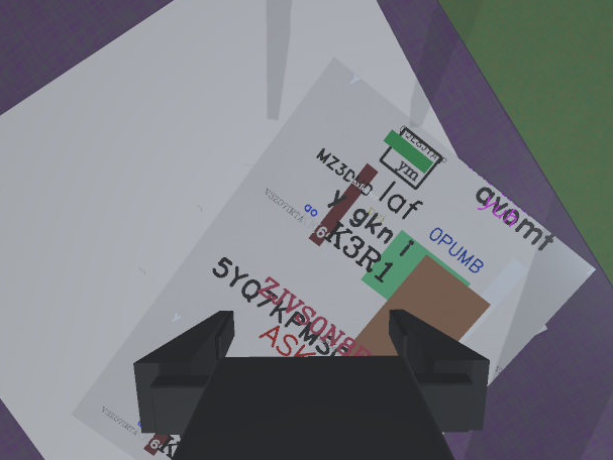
lens-to-point (295, 250) distance (cm) ... 22.0
Euclidean distance point (247, 71) to point (42, 222) (cm) ... 16.4
dist point (295, 250) to point (52, 419) (cm) ... 21.1
3D dist point (564, 355) to point (483, 346) (cm) ... 5.3
